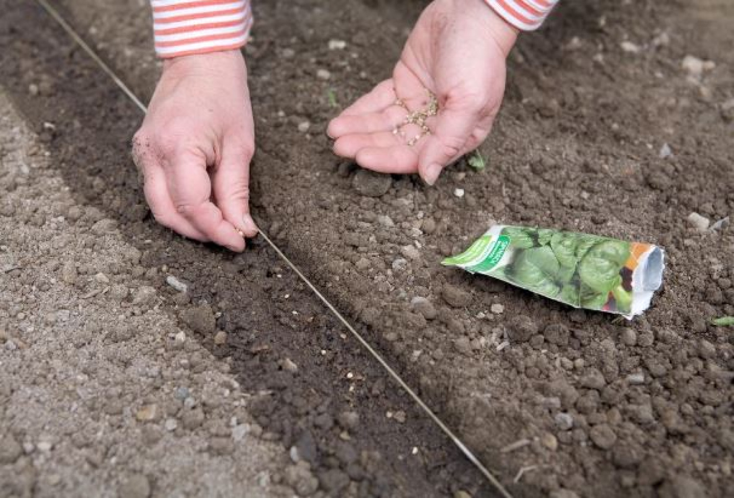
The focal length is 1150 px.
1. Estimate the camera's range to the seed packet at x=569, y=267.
Approx. 75.7cm.
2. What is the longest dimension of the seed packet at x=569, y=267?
Approx. 14.5cm.
